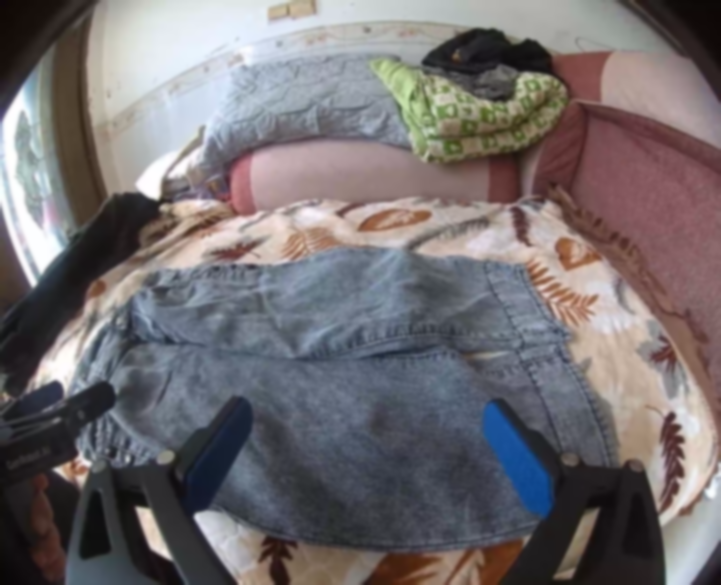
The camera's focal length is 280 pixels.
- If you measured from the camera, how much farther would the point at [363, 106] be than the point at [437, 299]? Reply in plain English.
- 22.5 cm more distance.
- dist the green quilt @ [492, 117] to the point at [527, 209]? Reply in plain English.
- About 24.4 cm apart.
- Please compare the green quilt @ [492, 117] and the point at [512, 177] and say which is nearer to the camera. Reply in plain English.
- It's the green quilt @ [492, 117].
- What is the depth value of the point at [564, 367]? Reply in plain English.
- Its depth is about 21.7 cm.
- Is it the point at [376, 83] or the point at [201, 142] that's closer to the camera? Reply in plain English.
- Should be the point at [376, 83].
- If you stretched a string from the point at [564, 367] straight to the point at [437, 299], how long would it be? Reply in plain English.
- I get 15.2 cm.
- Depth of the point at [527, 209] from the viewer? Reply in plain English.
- The depth is 56.0 cm.
